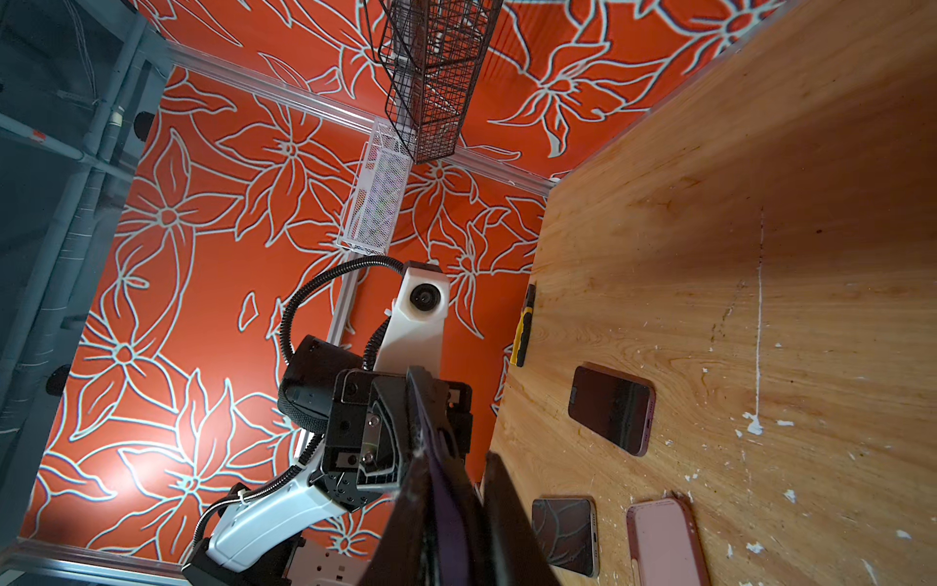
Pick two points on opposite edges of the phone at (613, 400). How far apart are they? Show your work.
Physical size ≈ 7.4 cm
Opposite edges: (603, 436), (621, 374)
Size in pixels = √((621 - 603)² + (436 - 374)²) = 65 px
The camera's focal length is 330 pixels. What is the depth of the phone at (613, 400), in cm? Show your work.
Depth = focal length · physical size / size in pixels = 330 · 7.4 / 65 = 37.6 cm
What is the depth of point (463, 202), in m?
0.85
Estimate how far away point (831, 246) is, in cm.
23.3
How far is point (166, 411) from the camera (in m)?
0.72
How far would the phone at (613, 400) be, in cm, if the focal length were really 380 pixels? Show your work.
Depth = focal length · physical size / size in pixels = 380 · 7.4 / 65 = 43.3 cm
